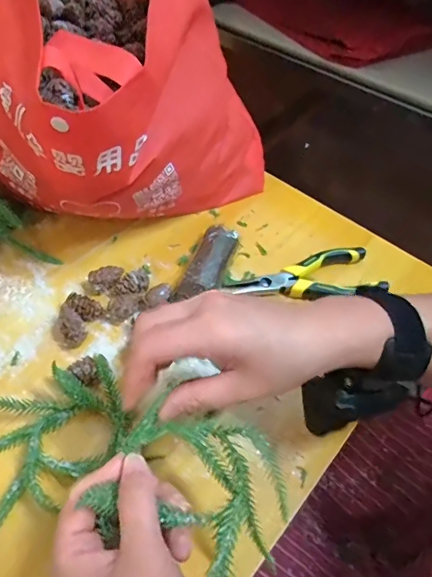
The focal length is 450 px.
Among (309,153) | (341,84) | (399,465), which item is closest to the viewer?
(399,465)

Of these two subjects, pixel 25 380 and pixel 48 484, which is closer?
pixel 48 484

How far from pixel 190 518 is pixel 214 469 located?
0.117 ft

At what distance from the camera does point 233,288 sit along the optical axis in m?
0.445

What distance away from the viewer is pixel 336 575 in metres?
0.362

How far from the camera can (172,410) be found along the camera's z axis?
0.866 feet

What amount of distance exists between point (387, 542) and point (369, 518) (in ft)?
0.068

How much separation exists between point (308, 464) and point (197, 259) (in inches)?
8.06

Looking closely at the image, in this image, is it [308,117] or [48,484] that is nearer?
[48,484]

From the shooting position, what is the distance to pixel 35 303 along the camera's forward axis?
1.374 ft

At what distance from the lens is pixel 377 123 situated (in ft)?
2.363

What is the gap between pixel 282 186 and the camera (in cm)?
56.5

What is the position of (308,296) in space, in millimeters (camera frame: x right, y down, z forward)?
(92, 7, 450)

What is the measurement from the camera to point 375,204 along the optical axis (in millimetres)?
899

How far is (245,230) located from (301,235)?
0.215 ft

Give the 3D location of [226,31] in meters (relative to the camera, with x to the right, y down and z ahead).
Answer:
(0.018, -0.444, 0.758)

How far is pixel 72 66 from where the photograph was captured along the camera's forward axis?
1.007 feet

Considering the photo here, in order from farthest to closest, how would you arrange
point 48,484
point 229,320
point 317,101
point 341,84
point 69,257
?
1. point 317,101
2. point 341,84
3. point 69,257
4. point 48,484
5. point 229,320

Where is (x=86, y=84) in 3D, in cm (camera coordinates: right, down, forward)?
(-9.1, -14.3, 30.8)

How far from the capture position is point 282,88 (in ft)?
2.541

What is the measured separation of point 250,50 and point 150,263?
1.597 feet

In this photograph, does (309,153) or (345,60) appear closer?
(345,60)

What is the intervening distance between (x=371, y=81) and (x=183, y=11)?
37.5cm
